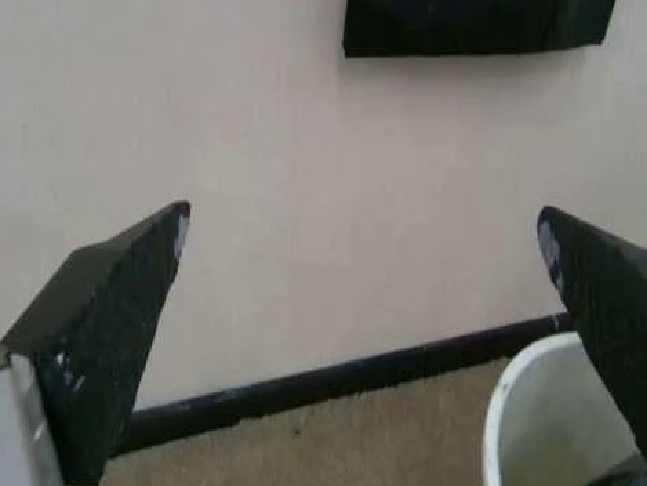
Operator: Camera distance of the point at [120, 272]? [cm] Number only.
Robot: 9.6
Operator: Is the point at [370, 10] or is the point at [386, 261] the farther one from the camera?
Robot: point at [386, 261]
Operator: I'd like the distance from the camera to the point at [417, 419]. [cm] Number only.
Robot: 69.0
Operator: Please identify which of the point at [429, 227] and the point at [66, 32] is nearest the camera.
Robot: point at [66, 32]
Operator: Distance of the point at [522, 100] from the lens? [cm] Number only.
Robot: 53.5
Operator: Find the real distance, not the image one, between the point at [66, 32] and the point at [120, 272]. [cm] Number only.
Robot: 35.9
